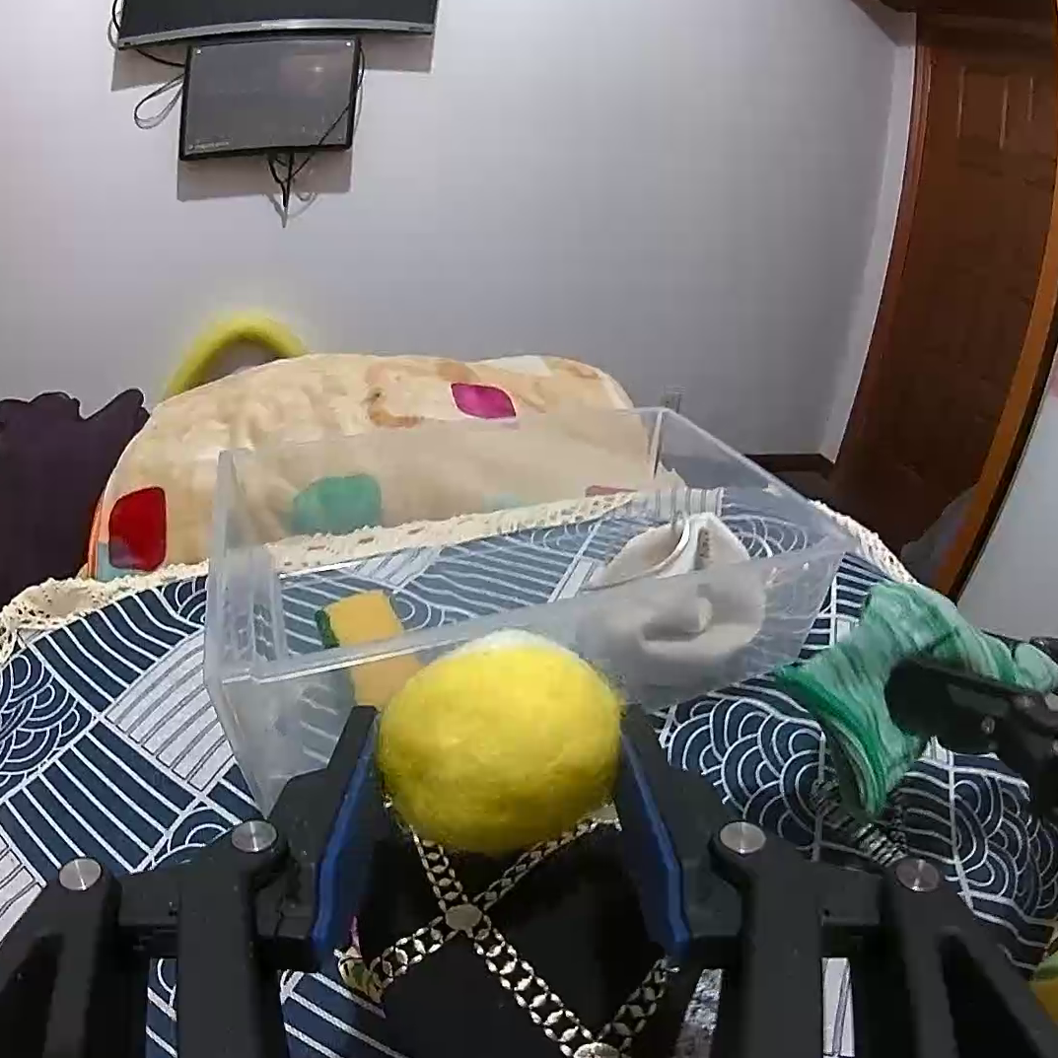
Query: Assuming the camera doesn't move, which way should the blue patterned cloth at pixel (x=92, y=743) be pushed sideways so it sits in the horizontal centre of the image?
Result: right
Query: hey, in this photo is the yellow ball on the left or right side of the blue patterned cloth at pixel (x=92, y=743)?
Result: right
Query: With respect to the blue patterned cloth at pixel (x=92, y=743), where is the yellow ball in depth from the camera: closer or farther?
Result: closer
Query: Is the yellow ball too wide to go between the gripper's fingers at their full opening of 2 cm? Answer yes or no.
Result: yes
